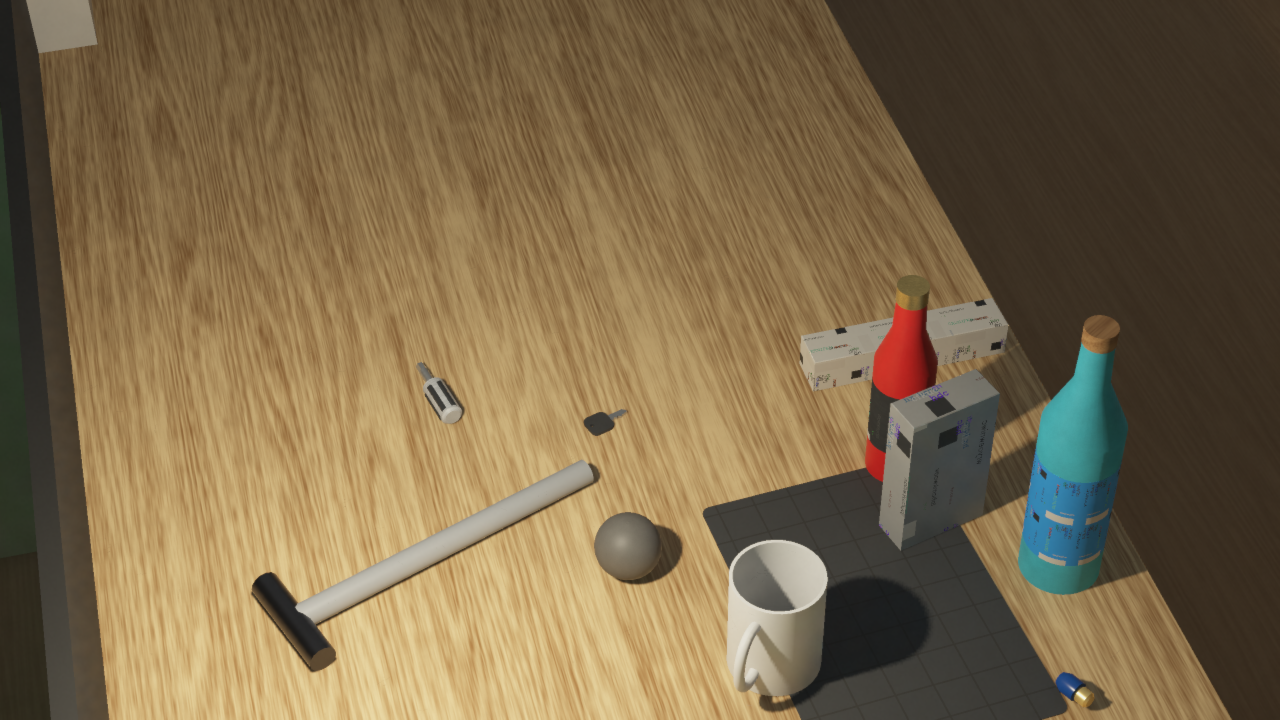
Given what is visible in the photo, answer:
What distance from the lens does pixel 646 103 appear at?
8.566 feet

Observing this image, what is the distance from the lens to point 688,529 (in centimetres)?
211.7

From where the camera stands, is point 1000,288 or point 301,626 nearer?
point 301,626

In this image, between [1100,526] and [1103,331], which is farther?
[1100,526]

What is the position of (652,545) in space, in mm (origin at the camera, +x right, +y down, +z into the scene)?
(11, 170, 2038)

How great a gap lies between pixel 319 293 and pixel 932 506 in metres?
0.714

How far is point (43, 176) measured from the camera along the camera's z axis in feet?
7.826

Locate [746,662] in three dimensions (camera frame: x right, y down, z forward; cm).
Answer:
(9.4, 26.6, 195.2)

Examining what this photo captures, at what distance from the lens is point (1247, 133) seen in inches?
156.01

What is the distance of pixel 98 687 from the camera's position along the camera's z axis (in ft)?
6.258

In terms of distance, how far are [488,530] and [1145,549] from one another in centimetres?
145.0

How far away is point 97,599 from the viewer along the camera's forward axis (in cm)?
206.0

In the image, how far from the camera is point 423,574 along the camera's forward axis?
6.820 feet

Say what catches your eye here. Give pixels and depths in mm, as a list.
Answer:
- hammer (403, 564): 2057 mm

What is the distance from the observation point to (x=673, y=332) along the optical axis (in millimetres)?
2320

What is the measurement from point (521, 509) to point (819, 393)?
0.344 metres

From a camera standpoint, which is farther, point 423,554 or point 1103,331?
point 423,554

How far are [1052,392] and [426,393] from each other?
151.7cm
